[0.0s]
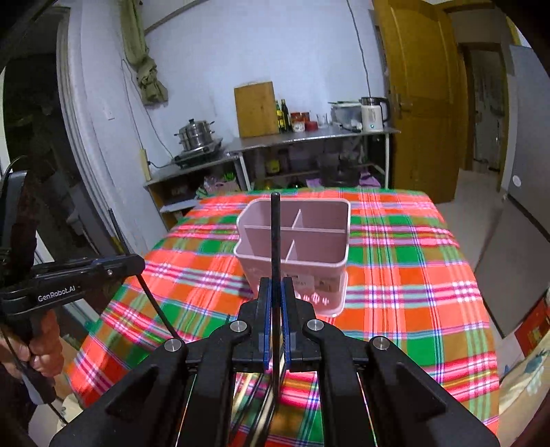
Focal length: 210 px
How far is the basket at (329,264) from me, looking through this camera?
229 millimeters
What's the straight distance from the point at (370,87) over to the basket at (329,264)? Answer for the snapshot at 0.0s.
1833 millimeters
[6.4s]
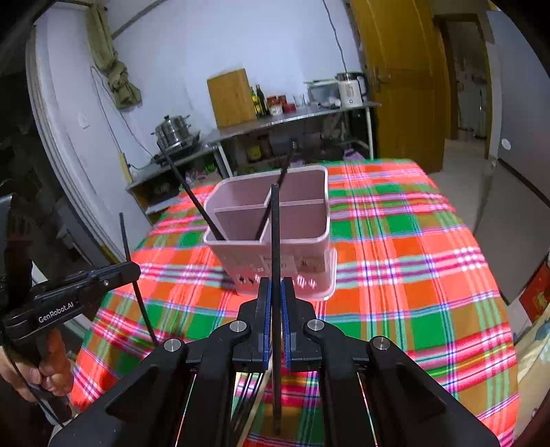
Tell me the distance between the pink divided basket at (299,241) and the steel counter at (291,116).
1251 millimeters
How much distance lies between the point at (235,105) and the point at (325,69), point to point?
781 millimeters
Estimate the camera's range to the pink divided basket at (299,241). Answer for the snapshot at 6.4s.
205 millimeters
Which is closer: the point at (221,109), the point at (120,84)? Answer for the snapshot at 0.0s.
the point at (120,84)
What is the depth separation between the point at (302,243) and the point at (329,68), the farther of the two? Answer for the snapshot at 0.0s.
997 millimeters
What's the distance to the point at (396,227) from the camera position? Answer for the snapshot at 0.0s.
396 millimeters
